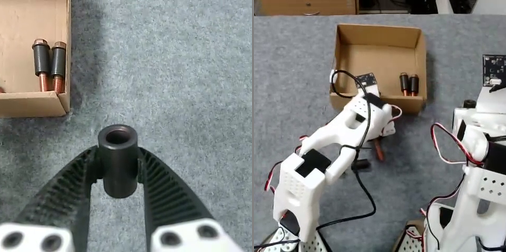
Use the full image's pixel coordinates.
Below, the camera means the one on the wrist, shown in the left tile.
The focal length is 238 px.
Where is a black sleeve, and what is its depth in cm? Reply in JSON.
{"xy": [119, 176], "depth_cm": 12.3}
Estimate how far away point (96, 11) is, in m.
0.332
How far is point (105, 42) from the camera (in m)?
0.320
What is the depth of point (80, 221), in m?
0.087
